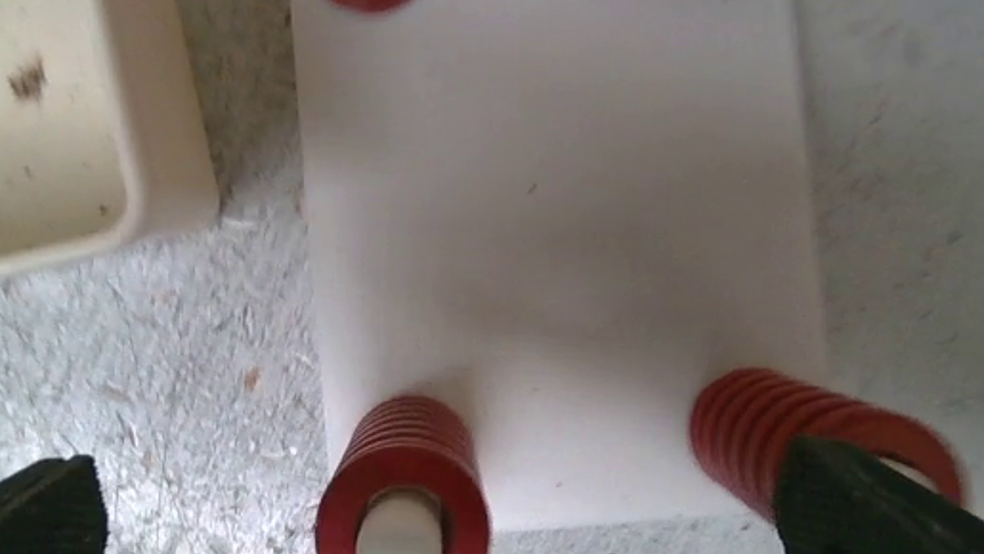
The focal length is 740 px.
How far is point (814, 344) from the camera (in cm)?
18.7
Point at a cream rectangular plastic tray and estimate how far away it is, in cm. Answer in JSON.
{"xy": [8, 119], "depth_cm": 19.0}
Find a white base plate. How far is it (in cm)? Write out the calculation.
Location: (560, 199)
Edges: (307, 215), (806, 174)
Size in pixels = sqrt((806 - 307)^2 + (215 - 174)^2) = 501 px
True size: about 12.8 cm
Distance = focal length * true size / size in pixels = 740 * 12.8 / 501 = 18.9 cm
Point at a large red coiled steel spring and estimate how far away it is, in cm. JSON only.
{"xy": [746, 415], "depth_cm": 15.6}
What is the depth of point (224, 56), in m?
0.194
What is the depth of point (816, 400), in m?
0.142
